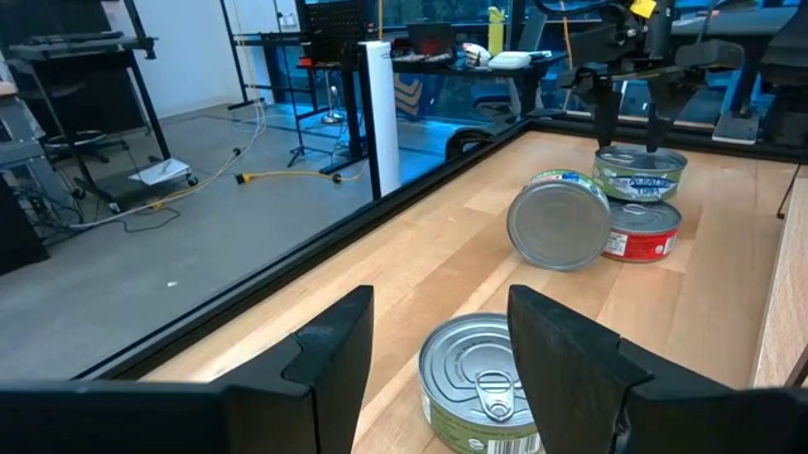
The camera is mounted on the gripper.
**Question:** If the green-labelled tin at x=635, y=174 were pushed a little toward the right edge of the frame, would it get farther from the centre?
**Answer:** Yes.

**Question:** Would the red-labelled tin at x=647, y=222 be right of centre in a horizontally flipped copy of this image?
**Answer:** No.

